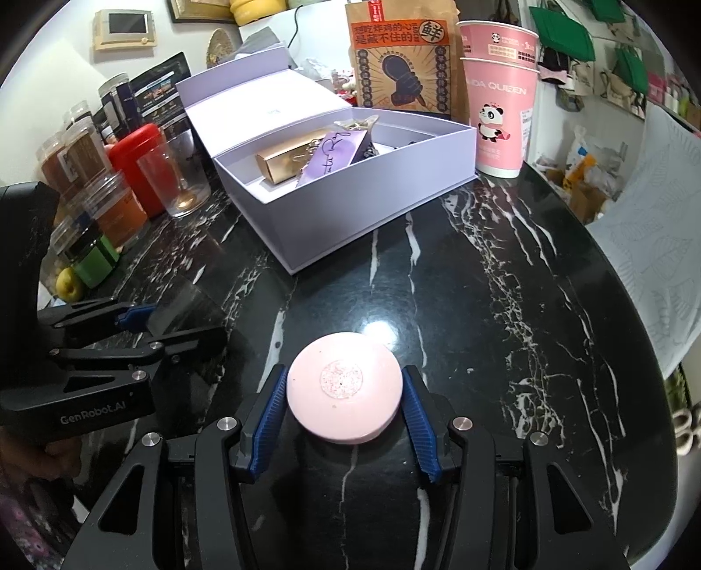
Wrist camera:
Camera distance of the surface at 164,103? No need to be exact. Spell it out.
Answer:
Thirty-one centimetres.
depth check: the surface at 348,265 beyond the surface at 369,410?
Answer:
Yep.
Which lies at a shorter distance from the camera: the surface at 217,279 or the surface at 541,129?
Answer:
The surface at 217,279.
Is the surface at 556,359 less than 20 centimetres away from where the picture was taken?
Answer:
Yep.
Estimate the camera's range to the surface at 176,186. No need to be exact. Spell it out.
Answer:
Twenty-eight centimetres.
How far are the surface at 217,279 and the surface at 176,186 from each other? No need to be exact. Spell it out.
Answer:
Nineteen centimetres.
